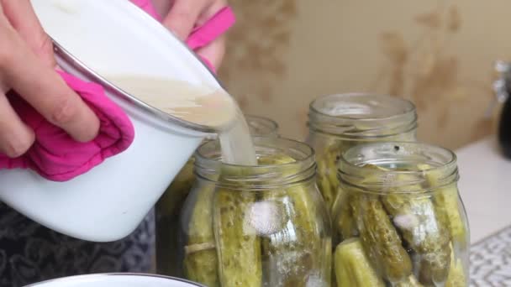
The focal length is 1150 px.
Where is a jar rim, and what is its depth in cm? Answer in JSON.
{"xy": [394, 159], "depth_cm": 84.2}
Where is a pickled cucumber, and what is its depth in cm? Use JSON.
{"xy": [420, 231], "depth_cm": 78.4}
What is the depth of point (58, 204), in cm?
73.2
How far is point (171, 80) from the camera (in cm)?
81.2
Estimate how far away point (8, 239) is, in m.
0.946
